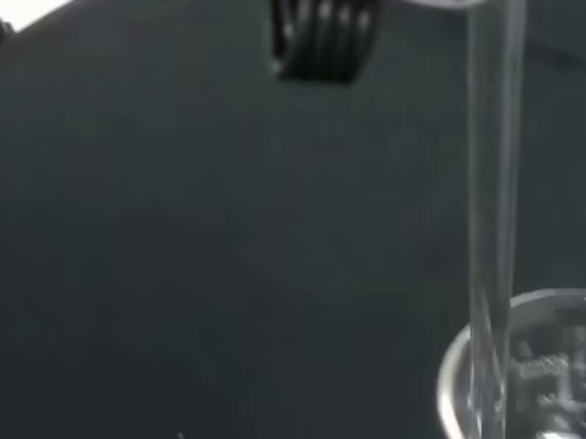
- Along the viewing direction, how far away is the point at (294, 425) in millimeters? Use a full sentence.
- In this image, the depth of the point at (294, 425) is roughly 387 mm.
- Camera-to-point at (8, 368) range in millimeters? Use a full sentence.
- Looking through the camera, the point at (8, 368) is about 423 mm away.
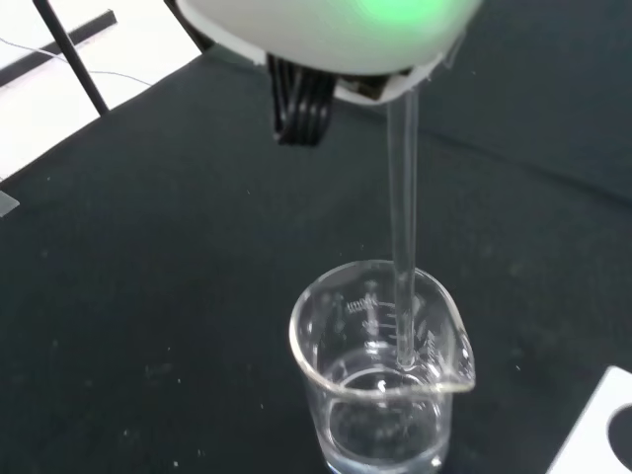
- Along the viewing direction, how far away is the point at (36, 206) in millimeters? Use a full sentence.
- In this image, the depth of the point at (36, 206) is roughly 473 mm.
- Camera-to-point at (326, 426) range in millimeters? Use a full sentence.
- Looking through the camera, the point at (326, 426) is about 271 mm away.
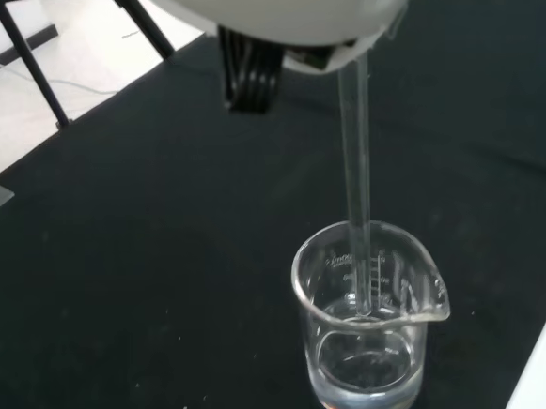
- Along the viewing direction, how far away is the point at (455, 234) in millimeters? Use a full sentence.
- In this image, the depth of the point at (455, 234) is roughly 416 mm.
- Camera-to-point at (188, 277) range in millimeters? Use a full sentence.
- Looking through the camera, the point at (188, 277) is about 414 mm away.
